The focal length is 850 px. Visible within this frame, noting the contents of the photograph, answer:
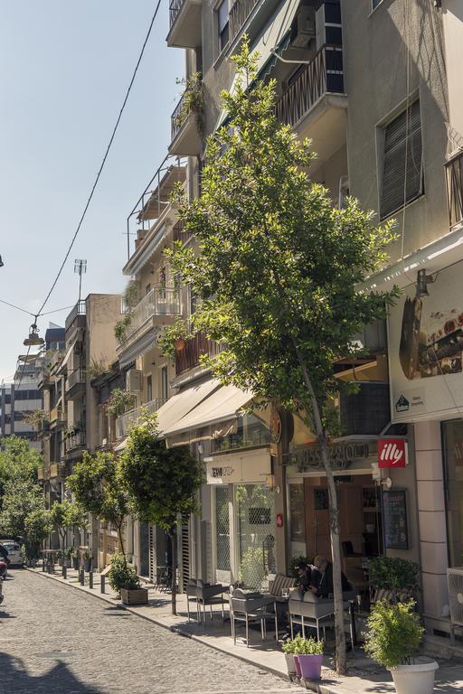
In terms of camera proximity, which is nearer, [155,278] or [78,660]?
[78,660]

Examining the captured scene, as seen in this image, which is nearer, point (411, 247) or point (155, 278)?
point (411, 247)

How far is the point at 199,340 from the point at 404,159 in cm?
1306

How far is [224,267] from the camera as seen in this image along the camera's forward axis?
40.9ft

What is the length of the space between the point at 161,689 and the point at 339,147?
10.9 metres

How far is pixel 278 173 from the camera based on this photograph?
39.7 ft

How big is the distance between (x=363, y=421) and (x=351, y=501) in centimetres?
570

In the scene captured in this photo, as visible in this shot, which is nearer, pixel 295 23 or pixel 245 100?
pixel 245 100

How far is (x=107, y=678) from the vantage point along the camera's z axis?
38.7 ft

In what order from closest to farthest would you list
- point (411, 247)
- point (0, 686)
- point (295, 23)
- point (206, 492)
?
point (0, 686), point (411, 247), point (295, 23), point (206, 492)

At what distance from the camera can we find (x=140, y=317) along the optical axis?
105 ft

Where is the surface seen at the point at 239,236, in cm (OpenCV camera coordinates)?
(11, -161, 1240)

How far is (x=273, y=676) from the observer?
39.2ft

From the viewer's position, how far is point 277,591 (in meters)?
16.5

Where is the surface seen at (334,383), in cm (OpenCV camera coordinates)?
(151, 54, 1255)

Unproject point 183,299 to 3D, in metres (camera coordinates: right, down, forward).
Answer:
(-1.65, -1.62, 29.14)

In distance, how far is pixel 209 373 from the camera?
2469cm

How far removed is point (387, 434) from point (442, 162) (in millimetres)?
4443

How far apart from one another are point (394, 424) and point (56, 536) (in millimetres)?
53150

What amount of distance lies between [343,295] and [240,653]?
610 cm

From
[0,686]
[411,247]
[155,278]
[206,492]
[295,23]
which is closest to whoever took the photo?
[0,686]

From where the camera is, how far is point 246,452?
21.8 m

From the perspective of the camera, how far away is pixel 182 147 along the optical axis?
27.1 meters
